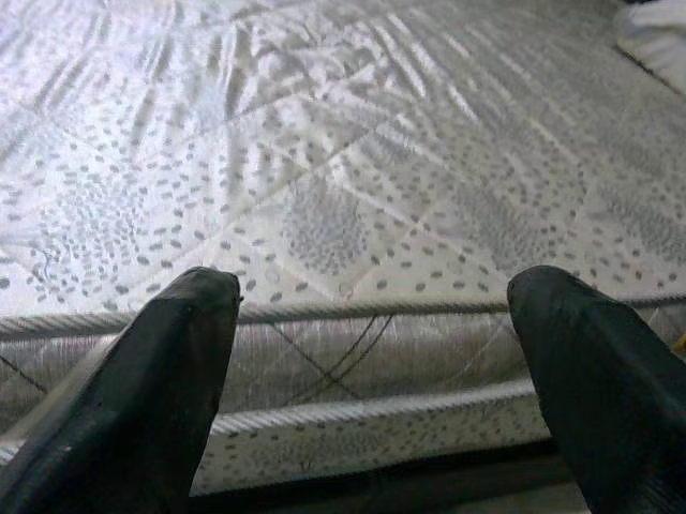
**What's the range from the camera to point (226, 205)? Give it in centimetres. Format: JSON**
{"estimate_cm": 31.6}

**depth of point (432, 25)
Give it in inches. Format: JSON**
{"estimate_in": 27.3}

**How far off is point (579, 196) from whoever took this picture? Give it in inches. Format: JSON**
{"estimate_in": 16.1}

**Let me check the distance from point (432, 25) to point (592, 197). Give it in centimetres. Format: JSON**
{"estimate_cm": 43.2}

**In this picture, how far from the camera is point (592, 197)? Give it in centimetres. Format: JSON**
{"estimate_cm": 41.3}

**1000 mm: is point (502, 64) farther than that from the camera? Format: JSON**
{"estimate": false}

